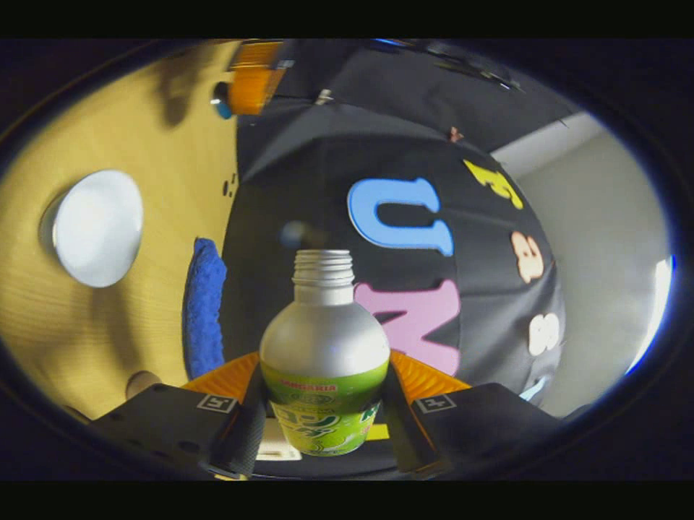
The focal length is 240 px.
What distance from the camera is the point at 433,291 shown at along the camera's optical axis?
555 mm

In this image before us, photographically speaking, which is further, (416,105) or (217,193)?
(416,105)

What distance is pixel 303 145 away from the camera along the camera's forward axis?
22.39 inches

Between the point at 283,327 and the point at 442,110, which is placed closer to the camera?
the point at 283,327

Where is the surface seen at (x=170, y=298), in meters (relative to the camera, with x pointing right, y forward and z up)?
(-0.233, 0.235, -0.057)

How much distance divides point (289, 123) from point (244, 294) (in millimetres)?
546

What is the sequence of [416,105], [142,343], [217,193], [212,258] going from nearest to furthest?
[142,343] → [212,258] → [217,193] → [416,105]

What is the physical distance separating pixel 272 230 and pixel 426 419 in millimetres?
574

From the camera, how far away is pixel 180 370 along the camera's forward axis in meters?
0.228

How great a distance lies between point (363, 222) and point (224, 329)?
1.522 feet

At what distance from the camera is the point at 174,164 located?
22.0 centimetres

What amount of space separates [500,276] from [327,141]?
0.703 m

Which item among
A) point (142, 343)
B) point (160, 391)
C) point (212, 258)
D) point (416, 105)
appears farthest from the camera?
point (416, 105)

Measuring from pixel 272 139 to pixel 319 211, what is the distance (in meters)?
0.286

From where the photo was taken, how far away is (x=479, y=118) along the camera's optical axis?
1.831 feet

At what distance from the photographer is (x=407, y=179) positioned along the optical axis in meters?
0.612

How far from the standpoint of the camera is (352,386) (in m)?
0.089

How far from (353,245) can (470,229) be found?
0.399m

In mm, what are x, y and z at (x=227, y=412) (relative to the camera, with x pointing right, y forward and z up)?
(-44, 60, -66)

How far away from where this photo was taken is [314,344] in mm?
91

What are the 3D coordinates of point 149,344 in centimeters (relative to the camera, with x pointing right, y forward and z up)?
(-21.5, 16.5, -10.6)

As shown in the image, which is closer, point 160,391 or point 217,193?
point 160,391

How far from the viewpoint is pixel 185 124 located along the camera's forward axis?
216 mm
